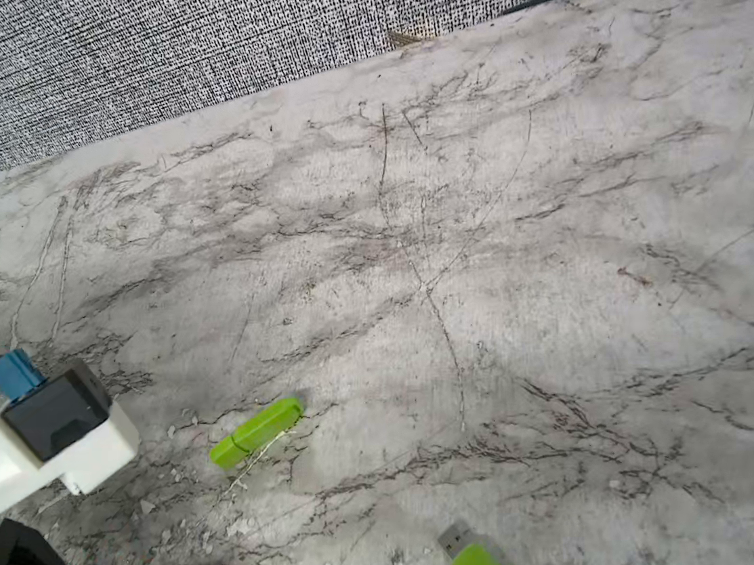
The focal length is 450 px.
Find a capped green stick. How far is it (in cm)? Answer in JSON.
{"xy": [256, 433], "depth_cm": 28.2}
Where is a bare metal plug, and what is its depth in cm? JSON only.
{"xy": [456, 539], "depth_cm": 23.1}
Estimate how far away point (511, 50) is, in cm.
40.2
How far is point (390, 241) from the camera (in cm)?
34.2
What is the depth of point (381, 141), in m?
0.401
